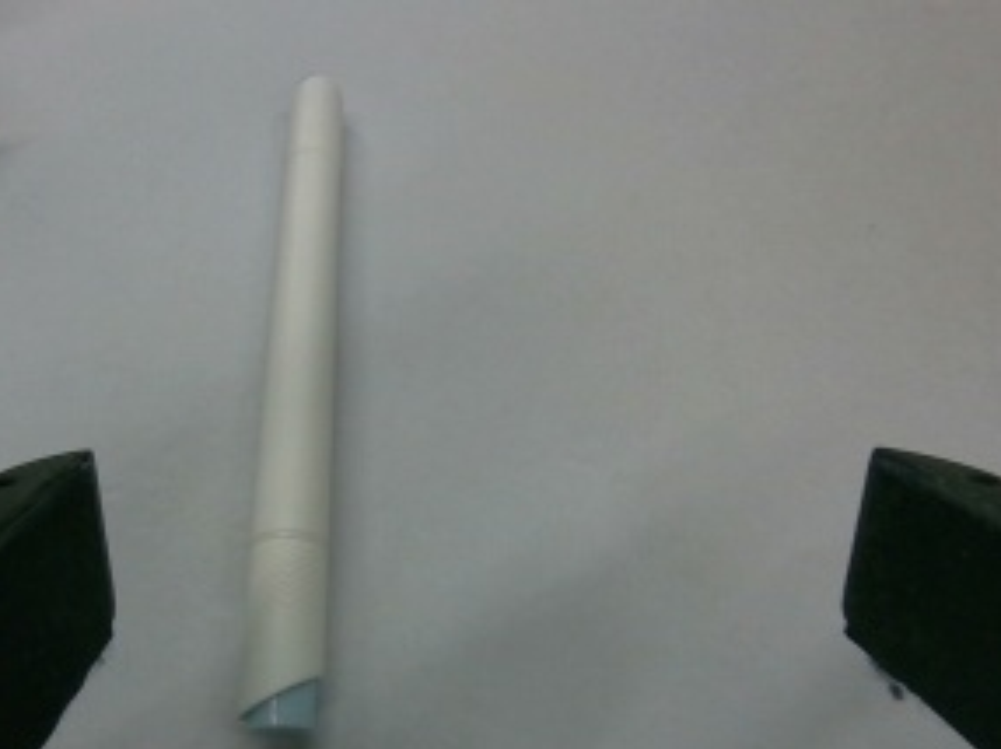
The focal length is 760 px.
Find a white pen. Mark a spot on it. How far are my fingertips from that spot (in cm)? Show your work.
Where the fingertips would meet: at (480, 471), depth ≈ 11.4 cm
White pen: at (288, 533), depth ≈ 12.4 cm
Forward = object depth − fingertip depth = 12.4 − 11.4 = 1.0 cm
Right of the fingertips ≈ -3.0 cm
Down from the fingertips ≈ 1.1 cm
Total distance = √(forward² + right² + down²) = √(1.0² + (-3.0)² + 1.1²) = 3.3 cm
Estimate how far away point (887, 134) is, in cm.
19.0
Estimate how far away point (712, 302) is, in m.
0.163
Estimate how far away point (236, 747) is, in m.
0.117
